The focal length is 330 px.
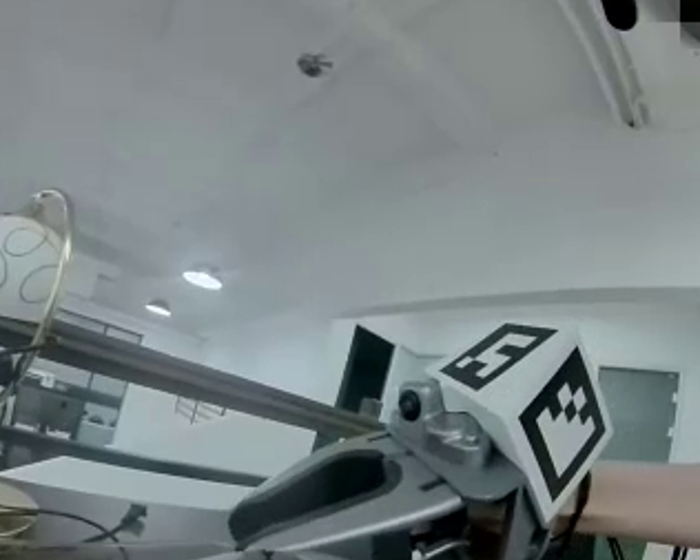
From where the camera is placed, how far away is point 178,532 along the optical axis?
343mm

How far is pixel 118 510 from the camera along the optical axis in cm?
32.7

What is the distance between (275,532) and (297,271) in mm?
4439

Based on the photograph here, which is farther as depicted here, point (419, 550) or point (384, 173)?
point (384, 173)

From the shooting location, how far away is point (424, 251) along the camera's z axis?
320.7 cm

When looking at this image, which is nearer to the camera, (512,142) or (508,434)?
(508,434)

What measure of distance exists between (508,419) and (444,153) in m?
3.532

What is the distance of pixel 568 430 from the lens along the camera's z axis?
0.130 m

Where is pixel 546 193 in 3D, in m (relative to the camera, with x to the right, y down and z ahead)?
(1.504, -0.719, 2.628)

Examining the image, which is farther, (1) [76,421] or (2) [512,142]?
(1) [76,421]

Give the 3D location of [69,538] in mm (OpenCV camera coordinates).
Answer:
(-316, 279, 215)

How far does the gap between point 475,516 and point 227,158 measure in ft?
12.998

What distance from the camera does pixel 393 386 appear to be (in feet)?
15.441

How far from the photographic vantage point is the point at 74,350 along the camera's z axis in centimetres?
45.8

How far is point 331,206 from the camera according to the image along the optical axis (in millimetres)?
4118

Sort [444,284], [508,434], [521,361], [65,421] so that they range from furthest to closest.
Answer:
1. [65,421]
2. [444,284]
3. [521,361]
4. [508,434]

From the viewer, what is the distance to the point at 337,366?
400.0 cm

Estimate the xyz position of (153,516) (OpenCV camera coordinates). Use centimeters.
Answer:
(-29.0, 34.8, 35.8)

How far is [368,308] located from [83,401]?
5.448 metres

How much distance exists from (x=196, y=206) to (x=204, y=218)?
0.217 m

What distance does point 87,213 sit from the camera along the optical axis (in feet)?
13.473

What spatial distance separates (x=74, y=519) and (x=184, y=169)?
4063 mm

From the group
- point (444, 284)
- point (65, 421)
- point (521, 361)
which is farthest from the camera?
point (65, 421)
